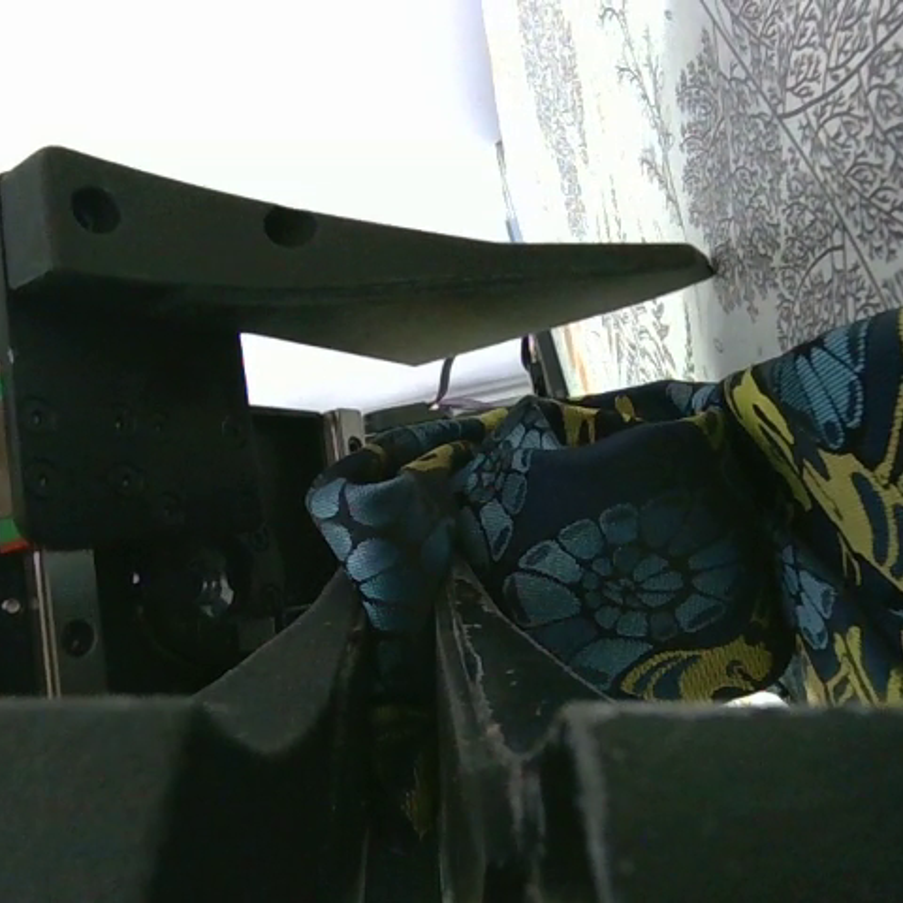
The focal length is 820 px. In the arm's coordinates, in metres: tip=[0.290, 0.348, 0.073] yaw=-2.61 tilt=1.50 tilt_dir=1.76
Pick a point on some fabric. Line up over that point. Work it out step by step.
Fabric: pixel (885, 522)
Going straight down, the gripper lands at: (409, 560)
Gap right in the picture ≈ -0.029 m, ignoring height (the point only appears right of the landing spot because of the viewpoint)
Gap up in the picture ≈ 0.049 m
Picture right, in the arm's axes = (cos(yaw), sin(yaw)) = (cos(-2.61), sin(-2.61)) = (-0.862, -0.507)
Picture up, in the arm's axes = (-sin(yaw), cos(yaw)) = (0.507, -0.862)
Move = gap right × picture right + gap up × picture up = -0.029 × (-0.862, -0.507) + 0.049 × (0.507, -0.862) = (0.050, -0.028) m
Goal = tip + move = (0.290, 0.348) + (0.050, -0.028) = (0.340, 0.320) m
Distance to move = √(0.050² + (-0.028)²) = 0.057 m
Lined up to begin with (within 0.02 m)? 0.057 ≥ 0.02, so no
